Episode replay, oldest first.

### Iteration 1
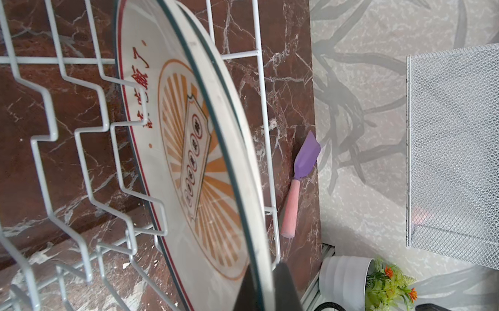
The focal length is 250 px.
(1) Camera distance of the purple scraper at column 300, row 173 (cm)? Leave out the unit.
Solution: 51.9
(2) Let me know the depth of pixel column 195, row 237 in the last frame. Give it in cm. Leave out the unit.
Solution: 17.1
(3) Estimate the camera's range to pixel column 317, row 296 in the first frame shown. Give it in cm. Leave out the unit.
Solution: 64.7

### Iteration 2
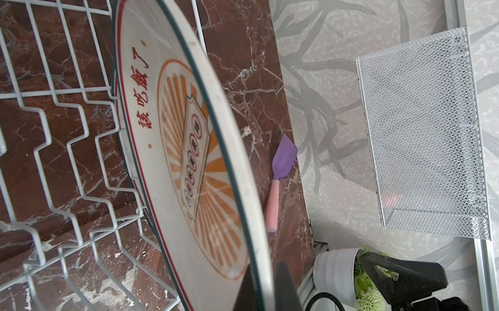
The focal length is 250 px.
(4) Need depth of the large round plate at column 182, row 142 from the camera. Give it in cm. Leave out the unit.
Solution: 15.3

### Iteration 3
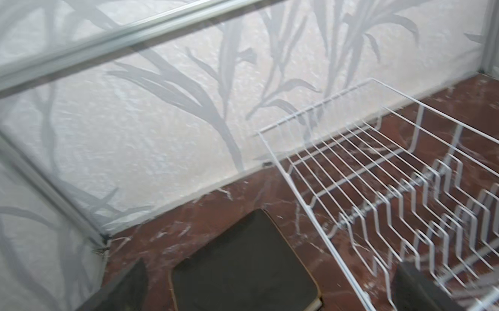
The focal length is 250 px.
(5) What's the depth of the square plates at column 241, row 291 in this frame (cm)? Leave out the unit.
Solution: 42.8
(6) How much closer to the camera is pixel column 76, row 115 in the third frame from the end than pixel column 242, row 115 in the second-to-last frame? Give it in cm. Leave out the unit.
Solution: 28.3
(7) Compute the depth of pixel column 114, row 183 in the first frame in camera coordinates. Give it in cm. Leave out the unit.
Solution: 25.3
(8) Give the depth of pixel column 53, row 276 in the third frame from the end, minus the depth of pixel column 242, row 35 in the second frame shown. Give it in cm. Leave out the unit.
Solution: -28.8
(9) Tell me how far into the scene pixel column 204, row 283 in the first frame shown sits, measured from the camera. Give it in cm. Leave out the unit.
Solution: 16.7
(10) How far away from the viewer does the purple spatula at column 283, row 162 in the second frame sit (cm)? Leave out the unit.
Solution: 58.0
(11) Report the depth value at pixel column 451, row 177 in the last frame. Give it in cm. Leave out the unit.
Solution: 49.6
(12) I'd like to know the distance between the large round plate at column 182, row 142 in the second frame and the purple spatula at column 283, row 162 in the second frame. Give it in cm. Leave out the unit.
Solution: 44.3
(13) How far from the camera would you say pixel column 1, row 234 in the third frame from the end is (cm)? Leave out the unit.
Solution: 19.7
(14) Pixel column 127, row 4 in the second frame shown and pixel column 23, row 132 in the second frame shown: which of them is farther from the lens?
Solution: pixel column 23, row 132 in the second frame shown
